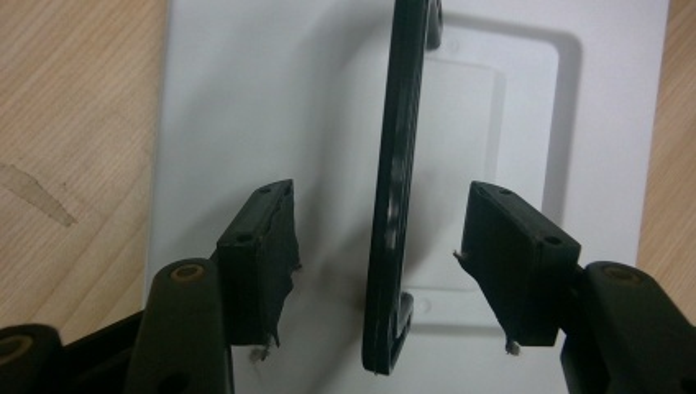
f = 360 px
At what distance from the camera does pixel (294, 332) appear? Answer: About 5.1 inches.
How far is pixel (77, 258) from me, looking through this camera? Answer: About 5.5 inches.
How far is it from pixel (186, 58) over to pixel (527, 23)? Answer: About 4.9 inches.
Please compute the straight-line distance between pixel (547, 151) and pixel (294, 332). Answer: About 4.6 inches.
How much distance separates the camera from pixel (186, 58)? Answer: About 4.8 inches.
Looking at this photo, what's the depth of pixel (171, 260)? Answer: About 4.9 inches.
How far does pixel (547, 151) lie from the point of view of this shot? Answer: About 5.4 inches.
